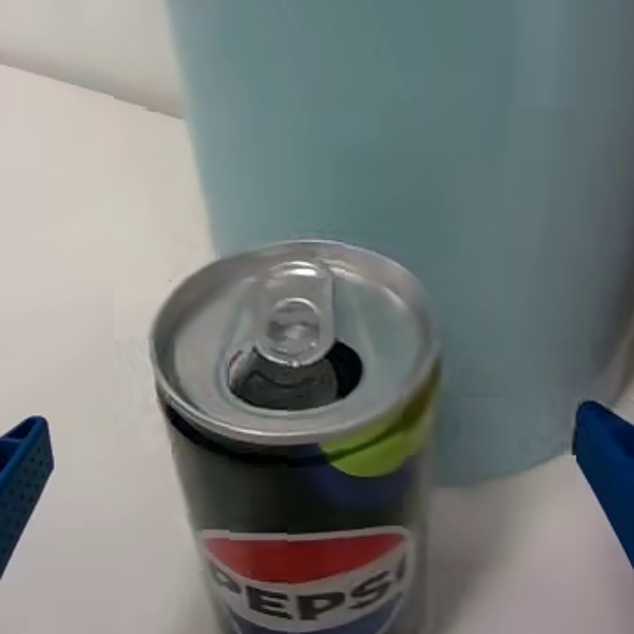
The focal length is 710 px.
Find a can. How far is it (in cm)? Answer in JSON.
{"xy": [298, 418], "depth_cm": 11.2}
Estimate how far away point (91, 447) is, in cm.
23.8
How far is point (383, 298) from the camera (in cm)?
13.5
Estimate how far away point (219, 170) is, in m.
0.202
